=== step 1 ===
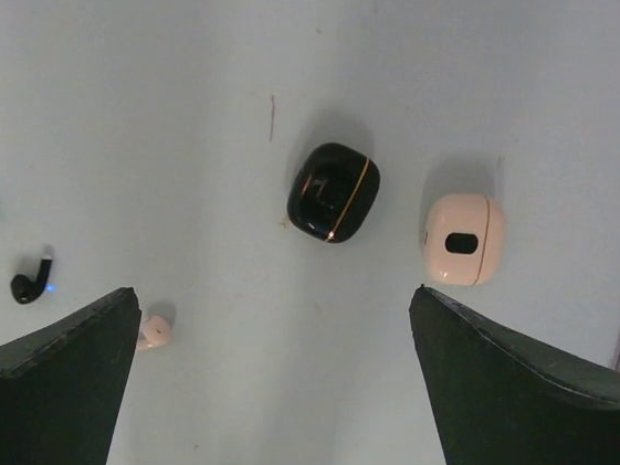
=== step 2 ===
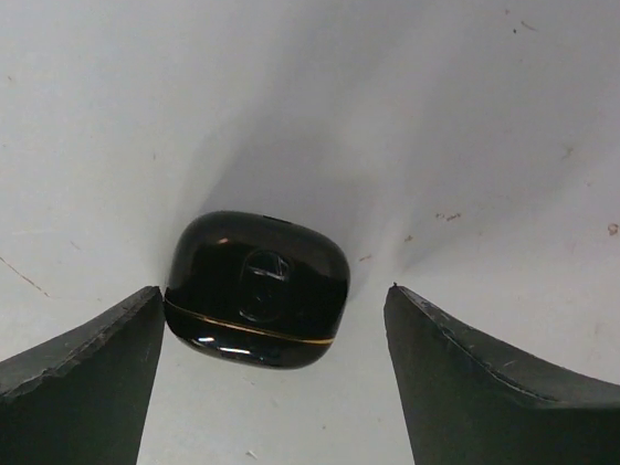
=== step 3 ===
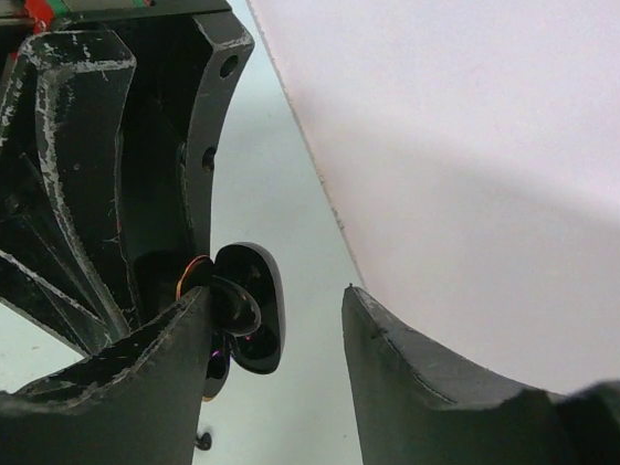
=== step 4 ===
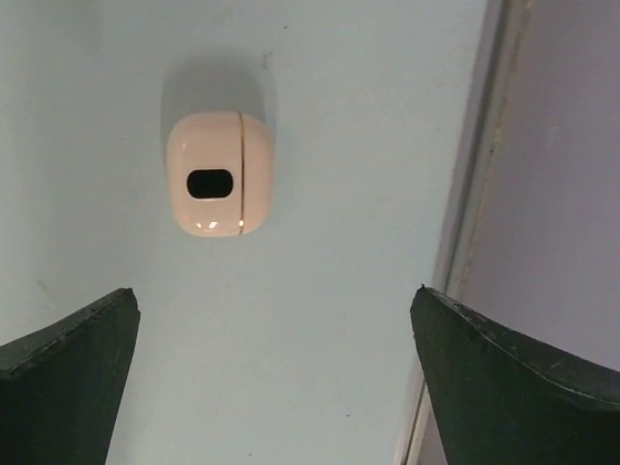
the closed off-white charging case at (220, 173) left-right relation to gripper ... Left.
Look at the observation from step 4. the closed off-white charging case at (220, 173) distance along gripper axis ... 6.2 cm.
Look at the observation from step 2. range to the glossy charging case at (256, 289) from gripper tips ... 1.4 cm.
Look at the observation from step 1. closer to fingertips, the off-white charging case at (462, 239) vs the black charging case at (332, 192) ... The black charging case.
